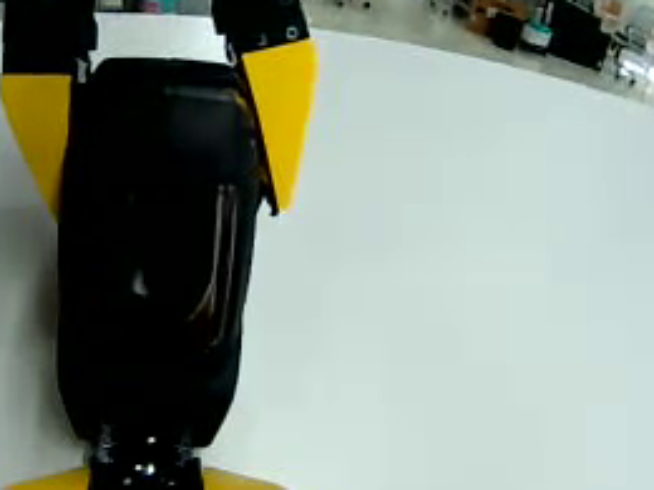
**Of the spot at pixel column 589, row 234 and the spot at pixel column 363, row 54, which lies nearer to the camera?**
That would be the spot at pixel column 589, row 234.

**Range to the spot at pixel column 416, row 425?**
Its depth is about 17 centimetres.

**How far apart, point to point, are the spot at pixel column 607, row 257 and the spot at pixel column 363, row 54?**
Just about 29 centimetres.

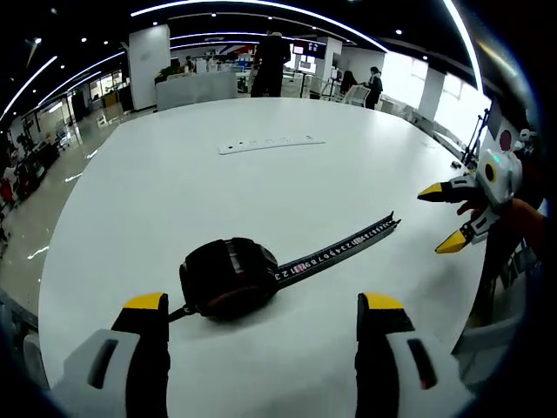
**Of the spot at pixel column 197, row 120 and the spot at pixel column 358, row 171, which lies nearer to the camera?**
That would be the spot at pixel column 358, row 171.

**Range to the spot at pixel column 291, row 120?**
Its depth is about 61 centimetres.

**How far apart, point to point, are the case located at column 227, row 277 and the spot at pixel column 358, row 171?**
Just about 39 centimetres.

